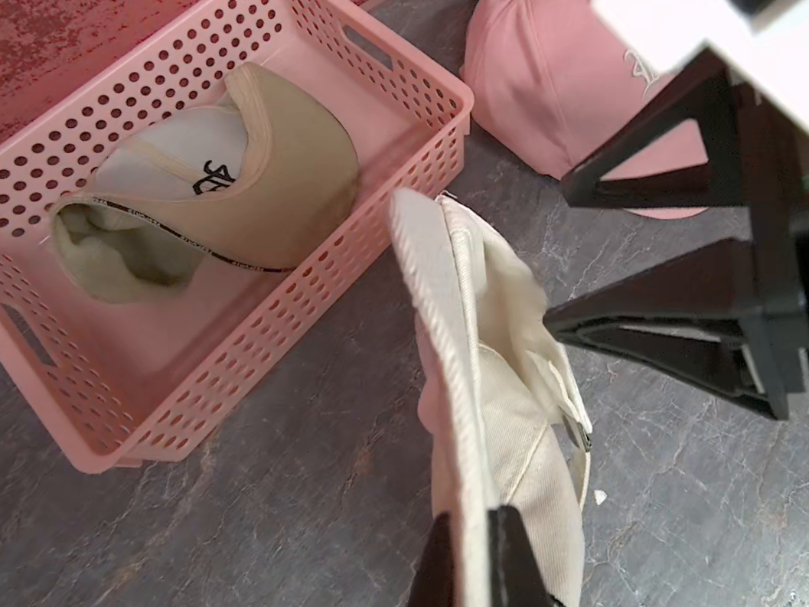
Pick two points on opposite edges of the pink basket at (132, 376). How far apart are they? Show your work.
Physical size ≈ 26.2 cm
Opposite edges: (116, 63), (308, 328)
Size in pixels = √((308 - 116)² + (328 - 63)²) = 327 px
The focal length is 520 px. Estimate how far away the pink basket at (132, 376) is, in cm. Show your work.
Distance from the camera = focal length · physical size / size in pixels = 520 · 26.2 / 327 = 41.7 cm
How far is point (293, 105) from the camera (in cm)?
45.2
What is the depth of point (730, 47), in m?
0.110
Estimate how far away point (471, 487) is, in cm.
7.8
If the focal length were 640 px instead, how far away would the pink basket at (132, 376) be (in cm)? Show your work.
Distance from the camera = focal length · physical size / size in pixels = 640 · 26.2 / 327 = 51.3 cm
